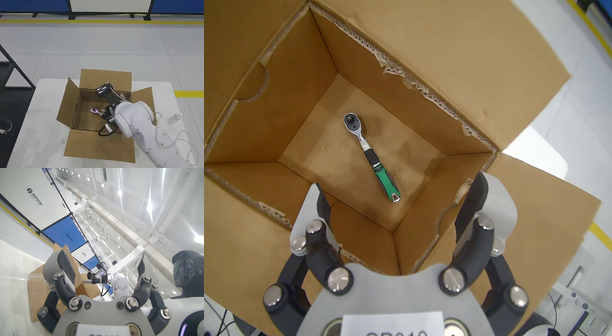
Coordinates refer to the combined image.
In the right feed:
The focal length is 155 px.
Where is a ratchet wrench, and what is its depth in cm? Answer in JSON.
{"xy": [371, 157], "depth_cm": 31.3}
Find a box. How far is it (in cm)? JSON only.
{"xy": [299, 95], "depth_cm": 24.0}
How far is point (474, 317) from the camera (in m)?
0.052
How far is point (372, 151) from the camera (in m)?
0.312
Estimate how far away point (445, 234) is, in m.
0.200
